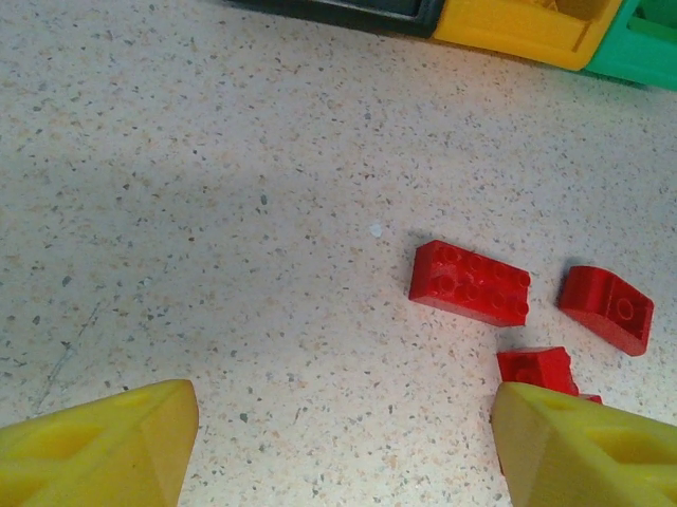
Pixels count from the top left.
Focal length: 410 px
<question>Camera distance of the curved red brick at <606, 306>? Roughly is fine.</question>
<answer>I'd say 24 centimeters.</answer>
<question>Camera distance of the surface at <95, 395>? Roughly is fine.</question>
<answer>I'd say 17 centimeters.</answer>
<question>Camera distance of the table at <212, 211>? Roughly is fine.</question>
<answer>I'd say 20 centimeters.</answer>
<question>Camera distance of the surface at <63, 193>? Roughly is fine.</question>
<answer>I'd say 18 centimeters.</answer>
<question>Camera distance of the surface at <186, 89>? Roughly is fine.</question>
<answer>I'd say 21 centimeters.</answer>
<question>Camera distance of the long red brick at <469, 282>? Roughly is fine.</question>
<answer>I'd say 22 centimeters.</answer>
